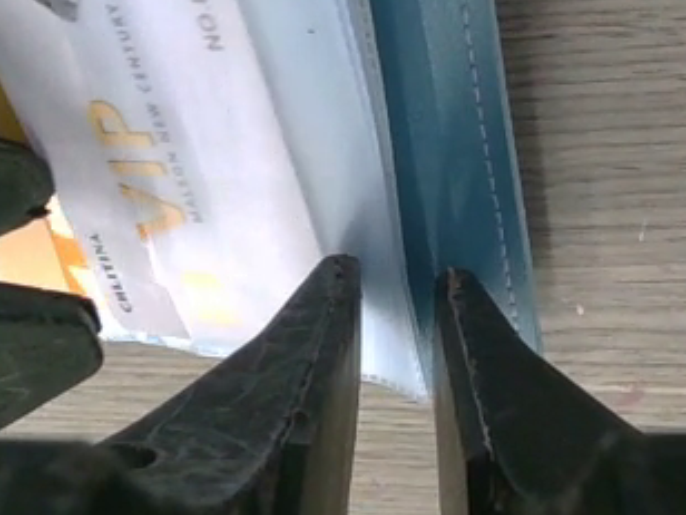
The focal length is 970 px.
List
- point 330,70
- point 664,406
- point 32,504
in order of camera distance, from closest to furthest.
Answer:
point 32,504
point 330,70
point 664,406

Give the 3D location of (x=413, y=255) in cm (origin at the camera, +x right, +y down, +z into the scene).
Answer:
(1.1, -0.1, 15.3)

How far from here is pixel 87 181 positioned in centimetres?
16.7

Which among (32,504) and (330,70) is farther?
(330,70)

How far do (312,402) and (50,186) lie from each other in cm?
9.2

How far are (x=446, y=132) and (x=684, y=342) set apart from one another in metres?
0.06

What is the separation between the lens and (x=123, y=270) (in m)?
0.18

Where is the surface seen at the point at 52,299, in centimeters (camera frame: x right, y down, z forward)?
(-4.2, 0.6, 14.3)

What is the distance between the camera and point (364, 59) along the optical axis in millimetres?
132

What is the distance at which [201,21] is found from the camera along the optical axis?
138mm

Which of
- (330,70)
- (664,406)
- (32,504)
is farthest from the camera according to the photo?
(664,406)

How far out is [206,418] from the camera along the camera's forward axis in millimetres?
89

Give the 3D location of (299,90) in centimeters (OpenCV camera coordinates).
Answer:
(-0.6, -2.4, 13.9)

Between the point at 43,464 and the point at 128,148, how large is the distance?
0.13 meters

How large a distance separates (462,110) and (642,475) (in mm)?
106

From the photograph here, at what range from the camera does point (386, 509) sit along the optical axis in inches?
8.49

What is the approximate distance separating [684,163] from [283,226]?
0.07m

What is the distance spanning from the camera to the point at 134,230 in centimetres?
16.9

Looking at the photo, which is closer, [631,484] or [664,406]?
[631,484]

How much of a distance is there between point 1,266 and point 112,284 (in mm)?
22

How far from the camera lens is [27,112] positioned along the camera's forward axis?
0.16 metres

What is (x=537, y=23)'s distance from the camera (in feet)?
0.46
